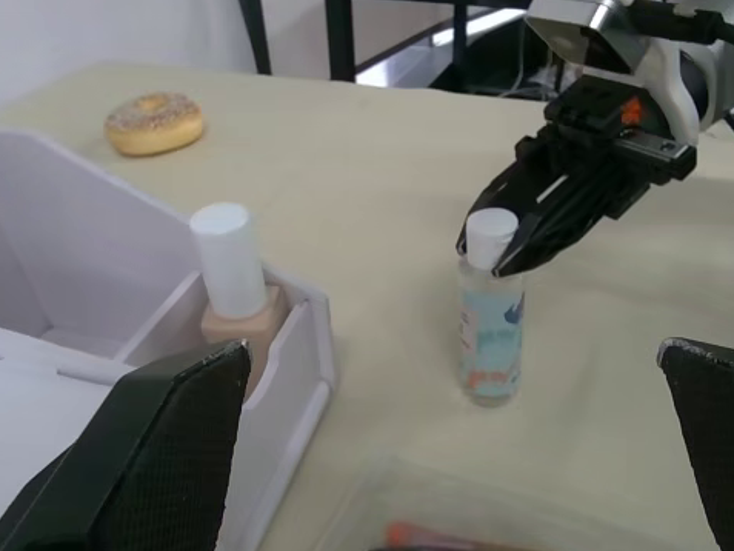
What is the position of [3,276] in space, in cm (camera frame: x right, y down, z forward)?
(-18.7, 0.1, 32.1)

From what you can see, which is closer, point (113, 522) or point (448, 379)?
point (113, 522)

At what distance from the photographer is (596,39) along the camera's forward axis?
25.5 cm

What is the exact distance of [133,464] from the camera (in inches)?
2.51

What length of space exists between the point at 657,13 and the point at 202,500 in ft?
0.836

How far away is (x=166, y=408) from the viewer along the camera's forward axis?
0.237 ft

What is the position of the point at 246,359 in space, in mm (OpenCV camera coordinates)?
(-20, 14, 102)

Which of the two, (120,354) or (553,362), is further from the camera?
(553,362)

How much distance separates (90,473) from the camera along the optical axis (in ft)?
0.205

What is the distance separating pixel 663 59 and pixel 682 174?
52 millimetres

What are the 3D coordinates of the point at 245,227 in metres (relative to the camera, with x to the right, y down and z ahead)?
(-0.049, -0.020, 0.253)

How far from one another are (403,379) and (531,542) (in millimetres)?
116

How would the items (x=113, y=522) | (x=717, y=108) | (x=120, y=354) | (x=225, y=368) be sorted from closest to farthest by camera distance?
(x=113, y=522) → (x=225, y=368) → (x=120, y=354) → (x=717, y=108)

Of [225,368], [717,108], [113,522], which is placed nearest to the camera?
[113,522]

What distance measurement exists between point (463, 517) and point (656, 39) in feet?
0.747

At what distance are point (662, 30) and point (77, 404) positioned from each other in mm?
254

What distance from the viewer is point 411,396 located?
32.8 cm

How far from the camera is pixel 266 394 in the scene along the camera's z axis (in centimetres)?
25.5

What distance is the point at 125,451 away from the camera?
6.5 centimetres

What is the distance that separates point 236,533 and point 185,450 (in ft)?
0.596

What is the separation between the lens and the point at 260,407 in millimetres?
251

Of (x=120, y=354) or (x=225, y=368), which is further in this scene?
(x=120, y=354)

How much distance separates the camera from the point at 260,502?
257 mm
